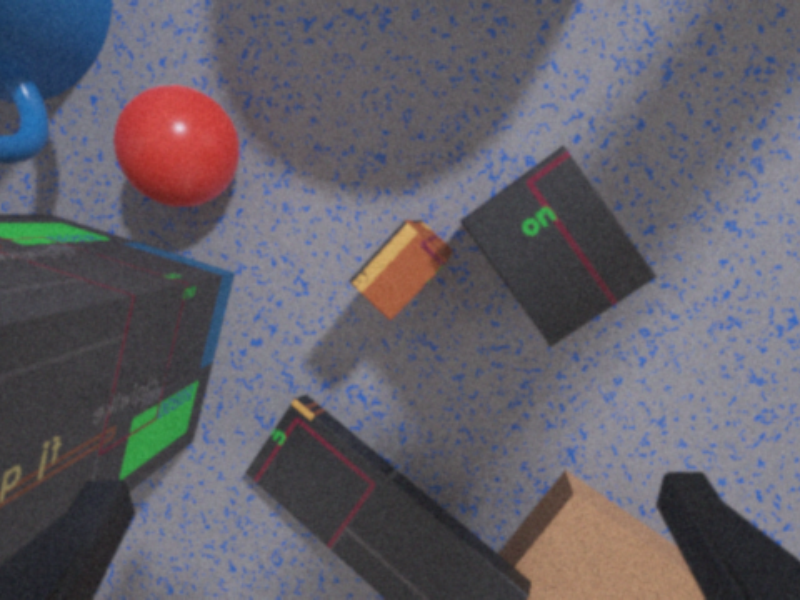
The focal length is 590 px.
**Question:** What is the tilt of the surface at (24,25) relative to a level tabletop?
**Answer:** 90 deg

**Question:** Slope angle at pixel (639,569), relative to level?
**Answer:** 0 deg

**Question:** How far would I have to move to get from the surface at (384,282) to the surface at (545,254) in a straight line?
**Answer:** 0.05 meters

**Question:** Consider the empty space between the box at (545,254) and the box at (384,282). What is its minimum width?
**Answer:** 0.01 meters

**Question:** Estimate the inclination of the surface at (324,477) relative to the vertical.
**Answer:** 78 deg

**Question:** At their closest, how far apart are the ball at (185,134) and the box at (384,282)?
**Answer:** 0.07 meters

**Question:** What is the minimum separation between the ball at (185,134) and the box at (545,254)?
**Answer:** 0.09 meters

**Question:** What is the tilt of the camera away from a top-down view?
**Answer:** 11 deg

